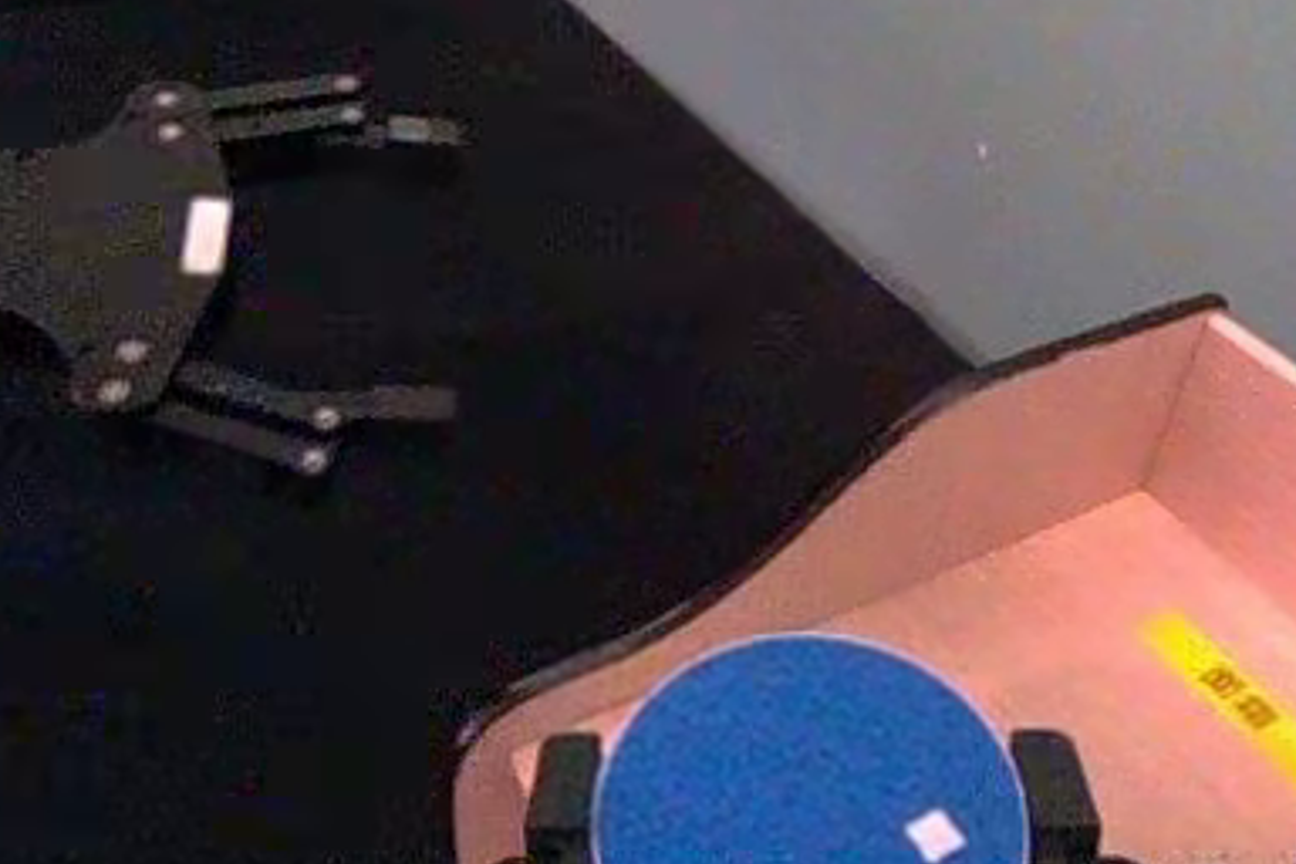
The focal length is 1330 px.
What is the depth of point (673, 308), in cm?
52.7
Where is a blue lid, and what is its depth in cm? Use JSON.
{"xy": [808, 811], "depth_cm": 14.2}
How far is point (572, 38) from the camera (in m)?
0.722
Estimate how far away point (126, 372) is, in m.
0.272
